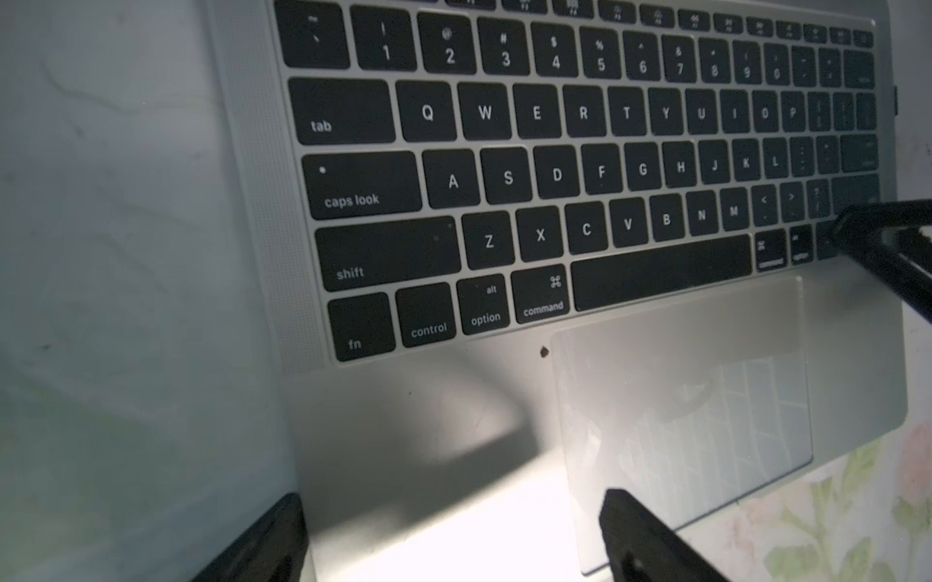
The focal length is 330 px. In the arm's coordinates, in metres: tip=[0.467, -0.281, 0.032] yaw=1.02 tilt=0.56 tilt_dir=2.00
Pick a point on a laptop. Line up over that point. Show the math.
Laptop: at (548, 190)
Where the gripper would land: (444, 478)
Error right in the picture ≈ 0.037 m
Error up in the picture ≈ 0.090 m
Picture right, in the arm's axes = (cos(yaw), sin(yaw)) = (cos(1.02), sin(1.02)) = (0.523, 0.852)
Picture up, in the arm's axes = (-sin(yaw), cos(yaw)) = (-0.852, 0.523)
Move = error right * picture right + error up * picture up = 0.037 * (0.523, 0.852) + 0.090 * (-0.852, 0.523) = (-0.057, 0.079) m
New position = tip + move = (0.467, -0.281) + (-0.057, 0.079) = (0.410, -0.202) m
Distance to move = sqrt((-0.057)^2 + 0.079^2) = 0.097 m
Already lined up (within 0.02 m)? 0.097 >= 0.02, so no
